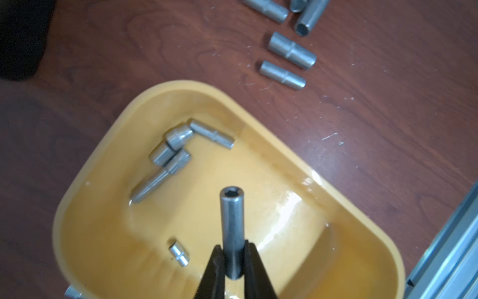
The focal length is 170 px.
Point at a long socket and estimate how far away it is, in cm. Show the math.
Position in the image: (231, 195)
Edge pixels: (231, 186), (233, 279)
Size in the image = sqrt((233 - 231)^2 + (279 - 186)^2) = 93 px
Real size: about 4.5 cm
Distance = focal length * real size / size in the image = 170 * 4.5 / 93 = 8.2 cm
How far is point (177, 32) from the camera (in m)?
0.172
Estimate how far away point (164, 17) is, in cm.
17.0
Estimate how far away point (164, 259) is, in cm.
17.7
